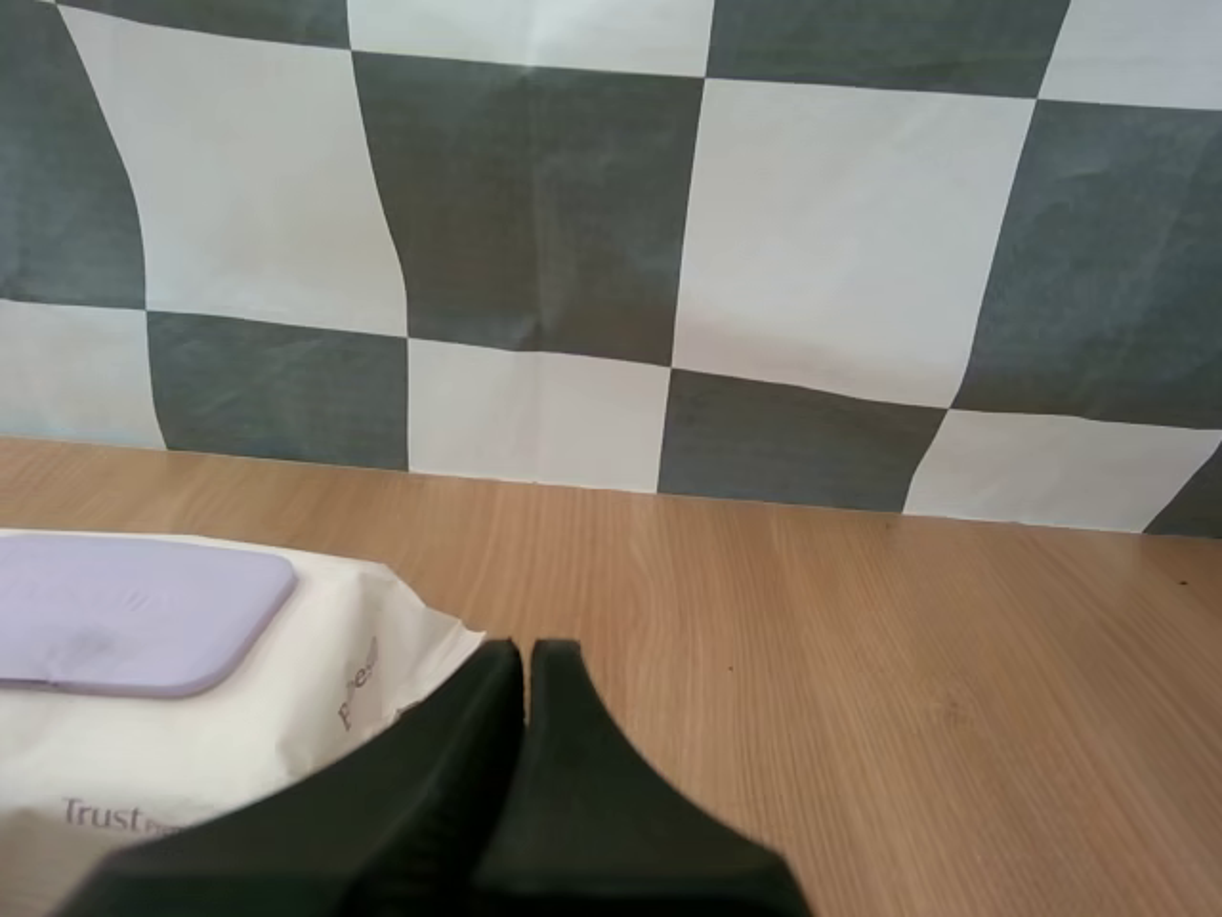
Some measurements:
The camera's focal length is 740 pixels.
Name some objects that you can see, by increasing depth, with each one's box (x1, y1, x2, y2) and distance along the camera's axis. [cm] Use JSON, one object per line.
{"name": "white wet wipes pack", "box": [0, 529, 483, 917], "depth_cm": 19.2}
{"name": "black and white checkered cloth", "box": [0, 0, 1222, 535], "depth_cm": 37.8}

